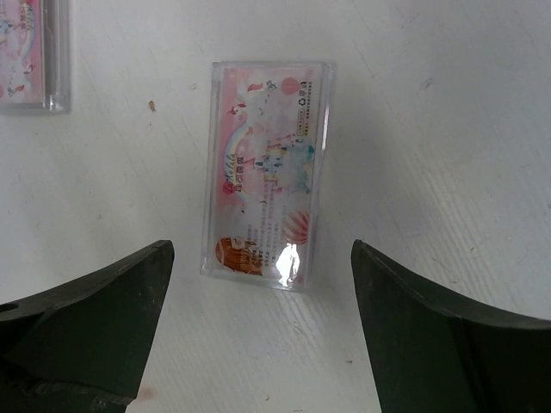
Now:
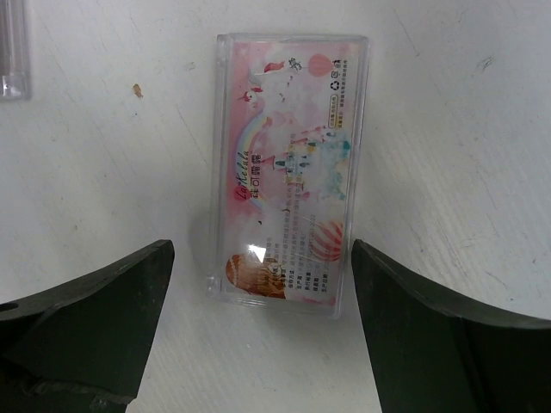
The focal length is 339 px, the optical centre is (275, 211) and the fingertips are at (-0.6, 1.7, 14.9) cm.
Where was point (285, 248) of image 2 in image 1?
[262, 233]
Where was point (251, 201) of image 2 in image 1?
[236, 194]
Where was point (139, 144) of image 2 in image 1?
[151, 148]
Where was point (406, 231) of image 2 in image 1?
[365, 221]
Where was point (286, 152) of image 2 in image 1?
[263, 155]
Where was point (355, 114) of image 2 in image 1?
[319, 125]
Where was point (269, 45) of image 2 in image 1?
[252, 70]
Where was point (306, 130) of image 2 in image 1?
[279, 137]
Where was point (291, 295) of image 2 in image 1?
[267, 273]
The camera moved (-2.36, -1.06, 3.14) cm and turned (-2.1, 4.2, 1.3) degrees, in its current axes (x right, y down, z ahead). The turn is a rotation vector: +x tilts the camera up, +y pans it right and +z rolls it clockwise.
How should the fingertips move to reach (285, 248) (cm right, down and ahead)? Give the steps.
Match in image 1: (262, 233)
Lens distortion: small
Corrected for the turn = (262, 233) rotated by (2.1, -4.2, -1.3) degrees = (237, 221)
Shift in x = 237 − 285 = -48 px
Pixels from centre = 237 − 275 = -38 px
Depth = (focal length × move right − pixels from centre × move ahead) ÷ shift = (339 × (-2.36) − (-38) × 3.14) ÷ (-48) = (-800.04 − (-119.32)) ÷ (-48) = -680.72 ÷ (-48) = 14.2 cm
Right of the camera = (x − centre x) × depth ÷ focal length = (285 − 275) × 14.2 ÷ 339 = 0.4 cm
Down from the camera = (y − centre y) × depth ÷ focal length = (248 − 211) × 14.2 ÷ 339 = 1.5 cm
From the fingertips = (right, down, depth) − fingertips = (0.4, 1.5, 14.2) − (-0.6, 1.7, 14.9) = (1.0, -0.2, -0.7) cm
Would closing now pinch that exact spot? yes
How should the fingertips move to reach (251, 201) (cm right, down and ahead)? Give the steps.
Match in image 1: (236, 194)
Lens distortion: small
Corrected for the turn = (236, 194) rotated by (2.1, -4.2, -1.3) degrees = (210, 182)
Shift in x = 210 − 251 = -41 px
Pixels from centre = 210 − 275 = -65 px
Depth = (focal length × move right − pixels from centre × move ahead) ÷ shift = (339 × (-2.36) − (-65) × 3.14) ÷ (-41) = (-800.04 − (-204.1)) ÷ (-41) = -595.94 ÷ (-41) = 14.5 cm
Right of the camera = (x − centre x) × depth ÷ focal length = (251 − 275) × 14.5 ÷ 339 = -1.0 cm
Down from the camera = (y − centre y) × depth ÷ focal length = (201 − 211) × 14.5 ÷ 339 = -0.4 cm
From the fingertips = (right, down, depth) − fingertips = (-1.0, -0.4, 14.5) − (-0.6, 1.7, 14.9) = (-0.4, -2.1, -0.4) cm
Would closing now pinch that exact spot? maybe
